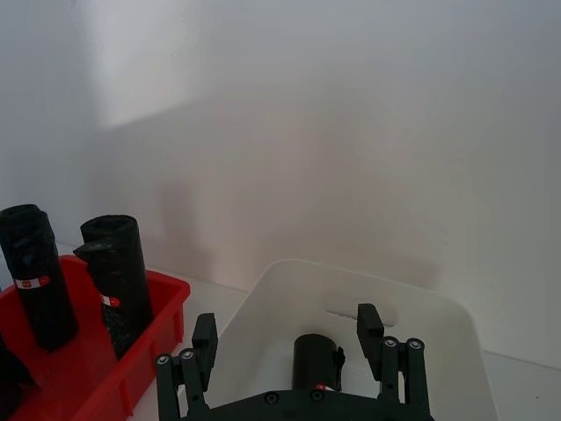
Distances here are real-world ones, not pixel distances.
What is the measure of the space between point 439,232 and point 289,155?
185 millimetres

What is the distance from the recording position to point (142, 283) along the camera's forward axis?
1.094 feet

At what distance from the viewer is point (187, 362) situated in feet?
0.45

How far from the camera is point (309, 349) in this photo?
0.36m

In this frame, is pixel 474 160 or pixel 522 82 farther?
pixel 474 160

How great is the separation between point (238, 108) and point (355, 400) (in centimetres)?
33.8

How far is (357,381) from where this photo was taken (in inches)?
14.14

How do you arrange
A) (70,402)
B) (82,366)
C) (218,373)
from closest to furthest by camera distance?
1. (218,373)
2. (70,402)
3. (82,366)

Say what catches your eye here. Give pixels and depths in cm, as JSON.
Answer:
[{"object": "black cylinder", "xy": [316, 359], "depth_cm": 34.7}, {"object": "white box", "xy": [421, 303], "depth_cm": 33.2}]

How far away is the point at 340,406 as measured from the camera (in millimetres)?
111

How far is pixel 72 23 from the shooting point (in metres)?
0.41

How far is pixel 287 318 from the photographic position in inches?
15.27

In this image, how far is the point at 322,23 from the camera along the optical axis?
33.1 cm

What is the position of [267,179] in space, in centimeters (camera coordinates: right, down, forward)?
(-1.5, -3.7, 41.5)

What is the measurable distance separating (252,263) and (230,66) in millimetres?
249

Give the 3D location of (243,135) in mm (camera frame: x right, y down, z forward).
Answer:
(-43, -87, 402)

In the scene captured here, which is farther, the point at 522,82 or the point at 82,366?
the point at 82,366

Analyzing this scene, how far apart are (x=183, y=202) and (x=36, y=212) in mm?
173
